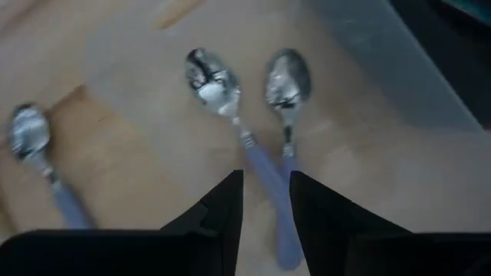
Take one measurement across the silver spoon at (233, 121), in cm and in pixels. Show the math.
True size ~ 17.3 cm
Edge pixels: (197, 49), (298, 250)
Apparent size = sqrt((298 - 197)**2 + (250 - 49)**2) = 225 px
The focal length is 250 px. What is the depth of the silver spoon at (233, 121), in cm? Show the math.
Distance = focal length * true size / apparent size = 250 * 17.3 / 225 = 19.2 cm
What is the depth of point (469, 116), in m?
0.190
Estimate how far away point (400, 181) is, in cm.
19.2
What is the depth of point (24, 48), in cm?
19.9
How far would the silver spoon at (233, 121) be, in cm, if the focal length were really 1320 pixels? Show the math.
Distance = focal length * true size / apparent size = 1320 * 17.3 / 225 = 101.5 cm
